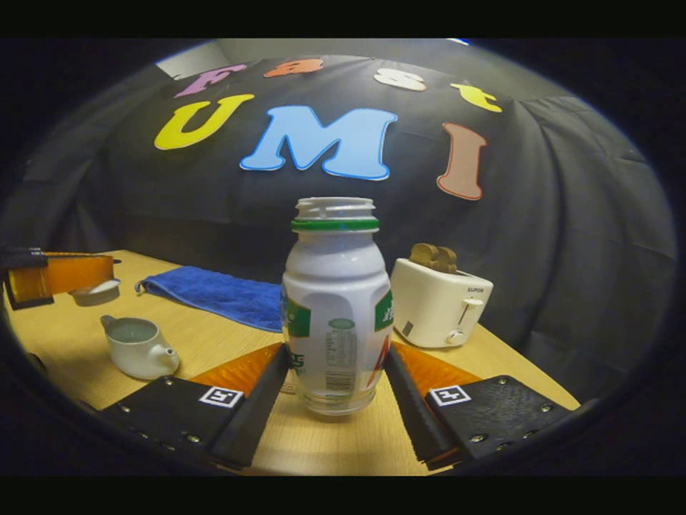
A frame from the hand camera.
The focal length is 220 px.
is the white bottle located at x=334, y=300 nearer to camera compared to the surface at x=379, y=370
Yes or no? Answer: Yes.
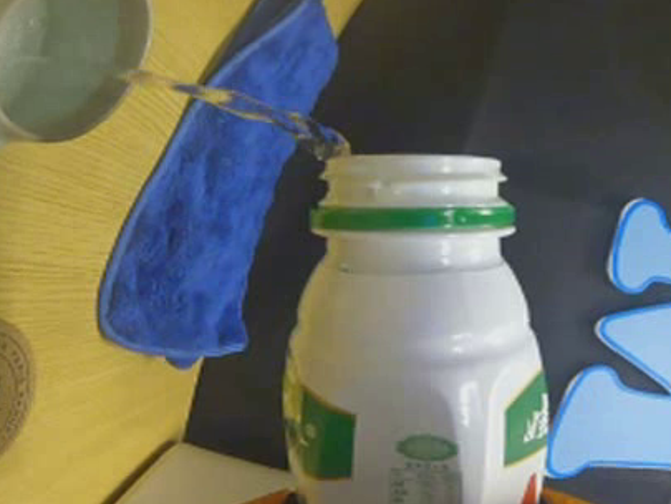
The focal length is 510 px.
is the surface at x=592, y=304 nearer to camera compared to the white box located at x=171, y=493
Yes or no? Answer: No.
